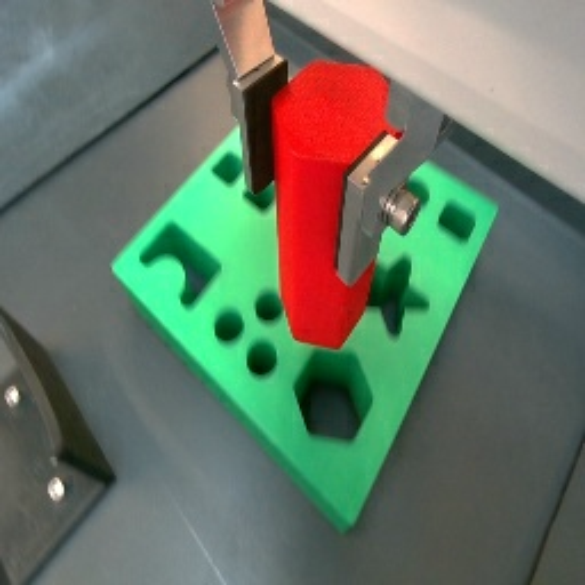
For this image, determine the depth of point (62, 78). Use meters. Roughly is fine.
0.39 m
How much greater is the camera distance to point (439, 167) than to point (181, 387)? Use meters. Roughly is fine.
0.09 m
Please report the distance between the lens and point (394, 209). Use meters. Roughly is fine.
0.11 m
